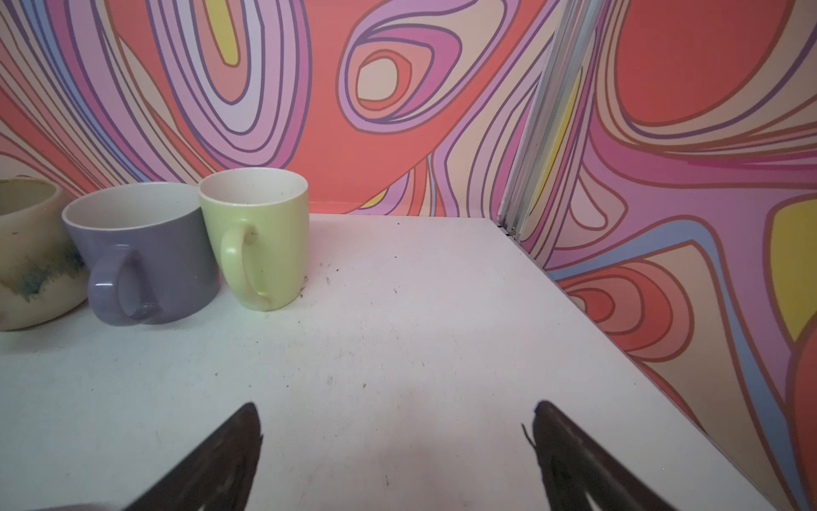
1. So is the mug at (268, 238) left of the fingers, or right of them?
left
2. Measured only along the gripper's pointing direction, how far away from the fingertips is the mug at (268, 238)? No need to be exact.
14 centimeters
